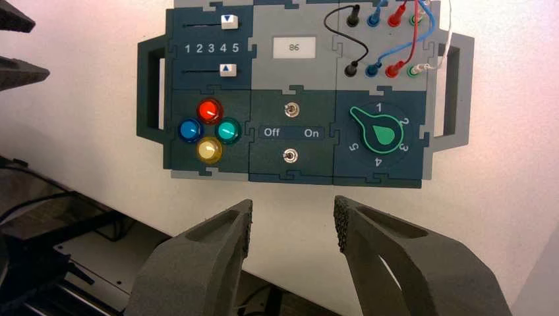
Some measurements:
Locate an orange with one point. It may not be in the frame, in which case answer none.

none

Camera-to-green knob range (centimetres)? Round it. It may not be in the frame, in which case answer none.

about 30 cm

